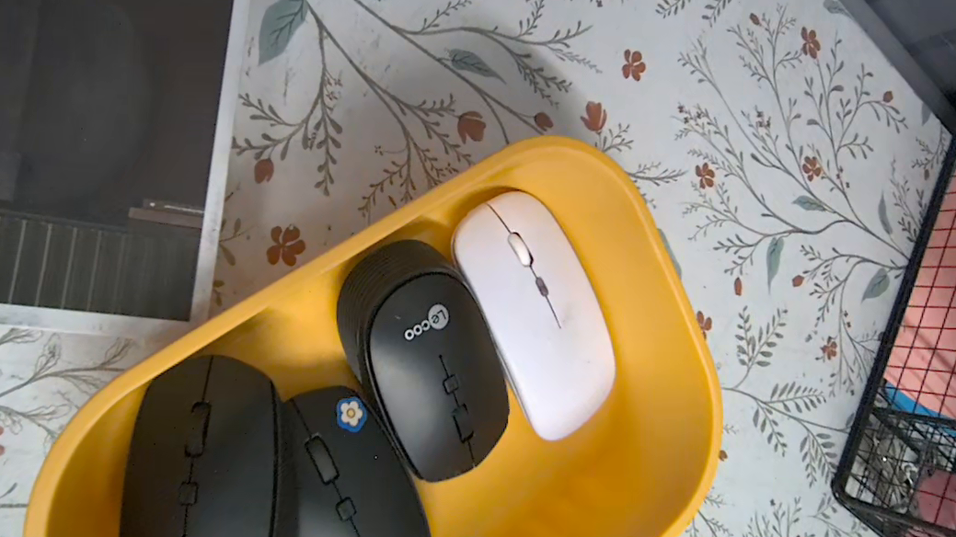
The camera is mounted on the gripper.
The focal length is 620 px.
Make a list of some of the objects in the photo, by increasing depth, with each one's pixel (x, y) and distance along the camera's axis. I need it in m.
black computer mouse: [420, 343], 0.250 m
white computer mouse: [543, 313], 0.283 m

